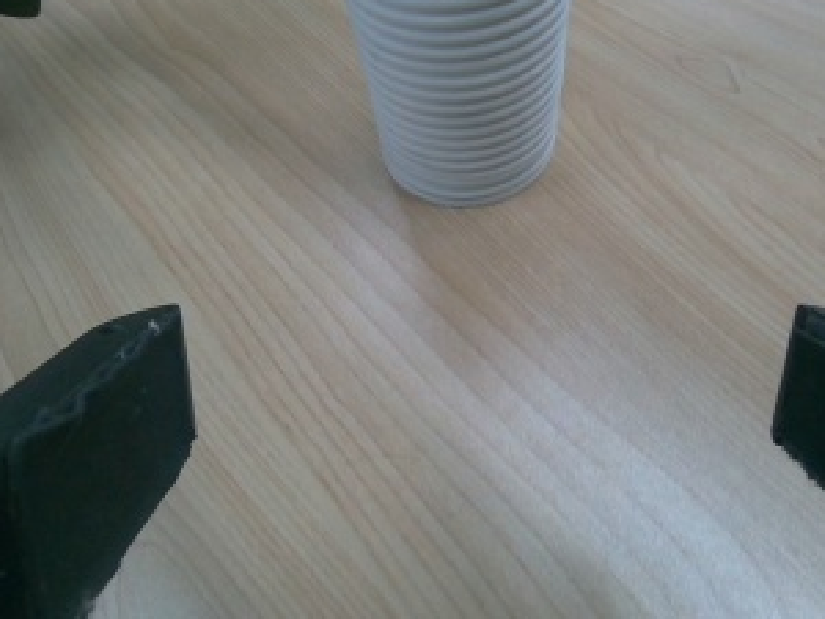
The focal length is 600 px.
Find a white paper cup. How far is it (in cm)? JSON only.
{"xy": [460, 20], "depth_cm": 16.3}
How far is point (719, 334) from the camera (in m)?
0.196
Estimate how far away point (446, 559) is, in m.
0.170
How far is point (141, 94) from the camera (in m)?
0.292
